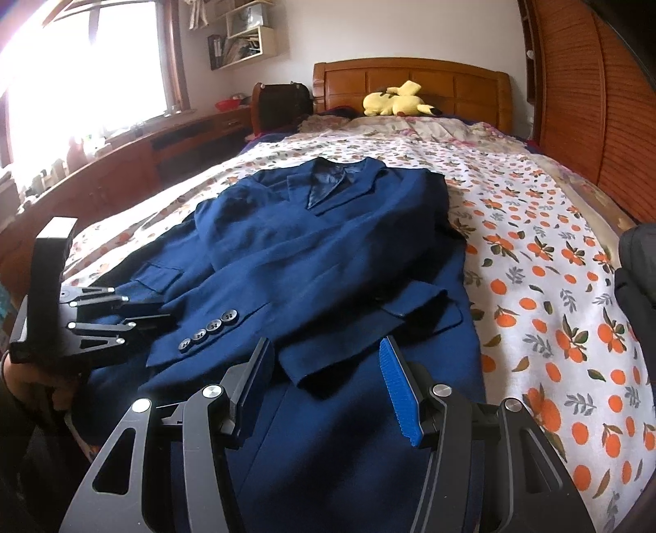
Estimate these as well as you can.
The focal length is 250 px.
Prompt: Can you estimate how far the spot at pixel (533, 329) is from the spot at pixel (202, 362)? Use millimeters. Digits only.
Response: 273

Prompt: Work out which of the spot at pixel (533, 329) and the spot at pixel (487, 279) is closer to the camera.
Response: spot at pixel (533, 329)

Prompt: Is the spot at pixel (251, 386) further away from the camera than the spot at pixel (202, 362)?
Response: no

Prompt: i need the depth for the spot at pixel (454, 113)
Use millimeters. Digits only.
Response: 1278

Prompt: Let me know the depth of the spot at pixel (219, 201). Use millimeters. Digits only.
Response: 395

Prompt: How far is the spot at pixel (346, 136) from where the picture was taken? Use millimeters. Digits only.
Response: 1072

